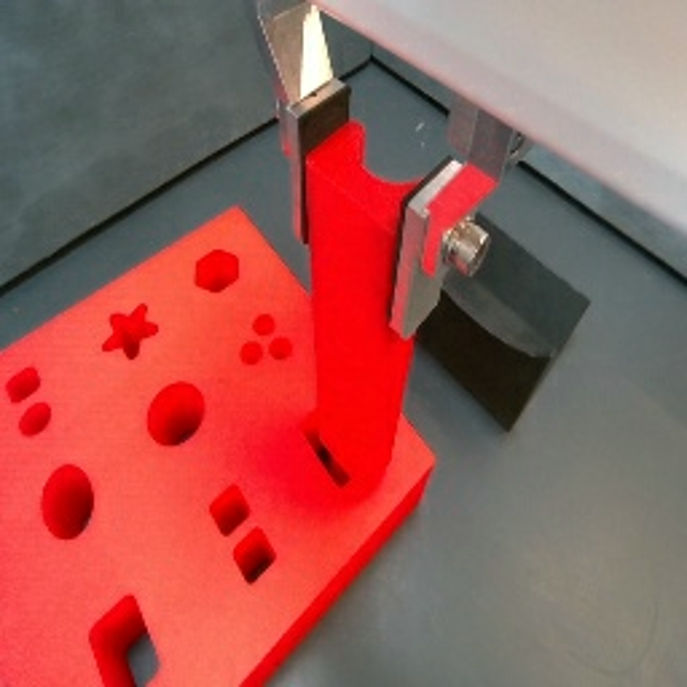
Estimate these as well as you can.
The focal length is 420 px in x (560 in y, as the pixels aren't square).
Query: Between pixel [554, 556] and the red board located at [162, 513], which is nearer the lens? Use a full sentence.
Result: Between the red board located at [162, 513] and pixel [554, 556], the one that comes first in depth is the red board located at [162, 513].
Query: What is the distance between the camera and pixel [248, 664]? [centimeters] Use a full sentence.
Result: Along the camera's viewing axis, pixel [248, 664] is 20.3 cm out.
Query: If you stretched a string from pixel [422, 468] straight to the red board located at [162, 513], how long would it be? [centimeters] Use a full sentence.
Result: The estimated distance from the red board located at [162, 513] to pixel [422, 468] is 15.1 cm.
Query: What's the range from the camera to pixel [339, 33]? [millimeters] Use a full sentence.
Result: The depth of pixel [339, 33] is 530 mm.
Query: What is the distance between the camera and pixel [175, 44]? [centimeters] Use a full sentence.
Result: Pixel [175, 44] lies at roughly 43.0 cm from the camera.
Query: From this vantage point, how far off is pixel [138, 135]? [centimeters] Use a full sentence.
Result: The distance from the camera to pixel [138, 135] is 41.6 cm.
